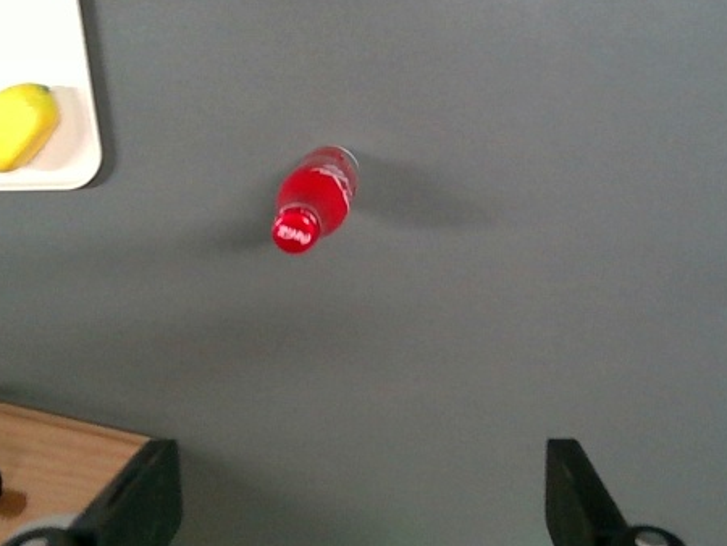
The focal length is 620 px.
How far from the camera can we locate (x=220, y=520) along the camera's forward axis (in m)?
0.69

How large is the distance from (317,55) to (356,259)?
0.18 meters

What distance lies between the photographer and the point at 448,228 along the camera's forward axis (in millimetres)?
563

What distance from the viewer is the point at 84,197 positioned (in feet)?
1.87

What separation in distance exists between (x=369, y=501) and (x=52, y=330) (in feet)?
1.19

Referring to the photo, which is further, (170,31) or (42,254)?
(42,254)

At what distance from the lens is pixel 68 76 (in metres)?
0.53

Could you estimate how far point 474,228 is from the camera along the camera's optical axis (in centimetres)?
56.2

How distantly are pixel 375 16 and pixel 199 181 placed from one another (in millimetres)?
211

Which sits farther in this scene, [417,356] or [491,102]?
[417,356]

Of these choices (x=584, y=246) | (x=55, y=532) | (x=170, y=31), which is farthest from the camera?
(x=584, y=246)

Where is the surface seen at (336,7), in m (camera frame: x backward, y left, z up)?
(-0.504, 0.022, 0.220)

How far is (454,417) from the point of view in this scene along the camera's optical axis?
63.0 centimetres

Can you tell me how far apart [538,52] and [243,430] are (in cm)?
45.9

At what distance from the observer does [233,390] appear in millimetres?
631

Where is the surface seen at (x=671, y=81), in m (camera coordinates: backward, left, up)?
(-0.510, -0.264, 0.164)

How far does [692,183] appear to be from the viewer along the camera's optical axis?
53.8cm

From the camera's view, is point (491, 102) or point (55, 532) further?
point (491, 102)

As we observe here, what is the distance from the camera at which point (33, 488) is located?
554 millimetres

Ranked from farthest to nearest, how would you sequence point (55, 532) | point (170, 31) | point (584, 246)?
1. point (584, 246)
2. point (170, 31)
3. point (55, 532)

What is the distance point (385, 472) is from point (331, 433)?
0.233 ft

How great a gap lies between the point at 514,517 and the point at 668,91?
1.496ft

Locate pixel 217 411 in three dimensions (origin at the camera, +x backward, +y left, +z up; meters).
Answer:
(-0.639, 0.146, -0.138)
